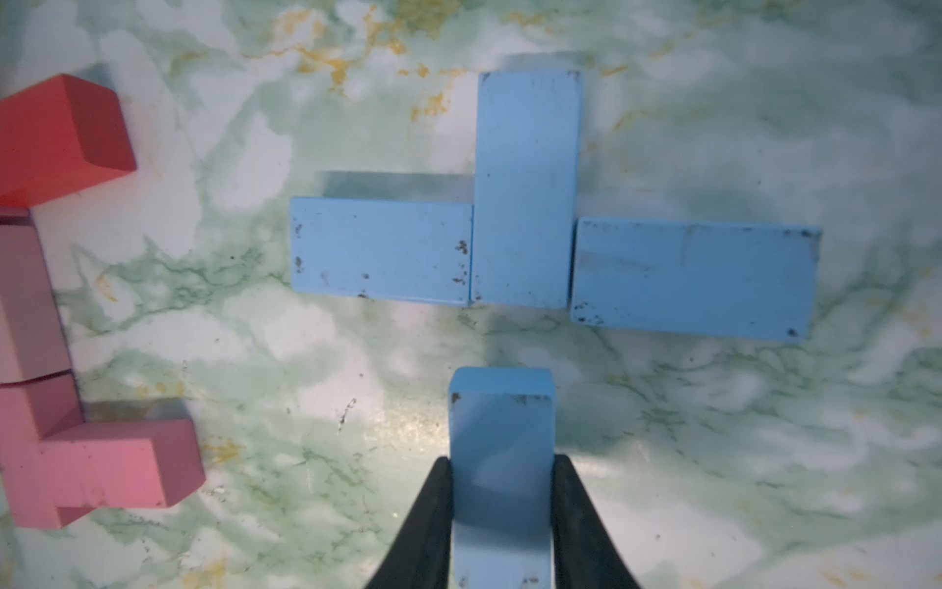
Prompt: Measure the light blue block near [368, 248] for me, longest side. Report lengths in centimeters.
Response: I make the light blue block near [368, 248] about 5.8cm.

Prompt: depth from camera for the light-blue block near [708, 279]
Report lengths in centimeters.
Response: Looks like 8.9cm.

